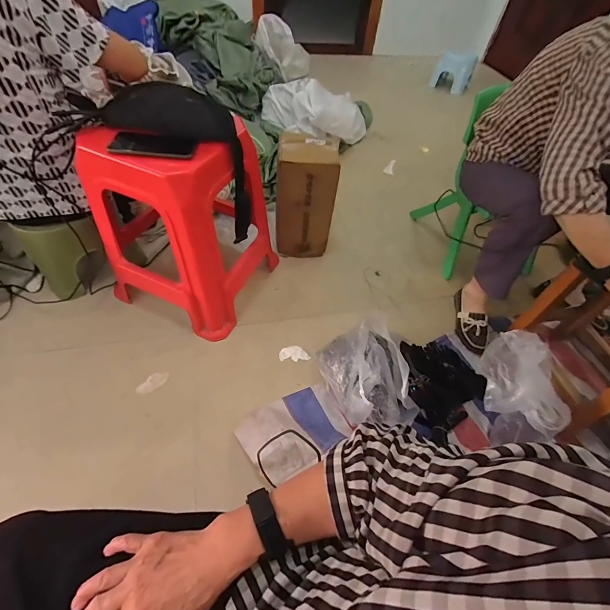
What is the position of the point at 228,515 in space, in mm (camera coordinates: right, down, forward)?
(-82, 228, 356)

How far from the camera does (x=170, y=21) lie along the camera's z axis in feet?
5.928

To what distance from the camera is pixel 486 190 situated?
0.906 m

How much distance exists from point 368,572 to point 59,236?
1.140 m

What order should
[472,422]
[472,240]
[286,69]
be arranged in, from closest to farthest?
[472,422] → [472,240] → [286,69]

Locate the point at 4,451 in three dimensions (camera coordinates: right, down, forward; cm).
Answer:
(-71.5, 34.8, 78.4)

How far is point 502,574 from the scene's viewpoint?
0.166 meters

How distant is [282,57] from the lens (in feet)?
7.207

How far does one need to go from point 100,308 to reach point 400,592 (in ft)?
3.545

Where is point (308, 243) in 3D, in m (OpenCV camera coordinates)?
(0.014, -0.220, 1.169)

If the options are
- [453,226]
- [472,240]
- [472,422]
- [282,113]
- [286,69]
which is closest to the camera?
[472,422]

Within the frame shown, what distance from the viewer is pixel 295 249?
119.7cm

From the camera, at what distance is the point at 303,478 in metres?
0.371

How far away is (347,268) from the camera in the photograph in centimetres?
123.0

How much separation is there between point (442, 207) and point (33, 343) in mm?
1356

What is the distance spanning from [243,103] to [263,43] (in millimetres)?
666

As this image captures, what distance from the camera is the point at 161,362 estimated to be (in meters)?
0.940

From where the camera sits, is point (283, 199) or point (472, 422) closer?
point (472, 422)

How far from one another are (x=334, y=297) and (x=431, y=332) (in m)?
0.344

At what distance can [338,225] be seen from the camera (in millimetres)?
1371

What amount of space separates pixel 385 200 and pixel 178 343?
1.440m

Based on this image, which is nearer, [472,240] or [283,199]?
[283,199]

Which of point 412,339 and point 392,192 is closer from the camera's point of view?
point 412,339
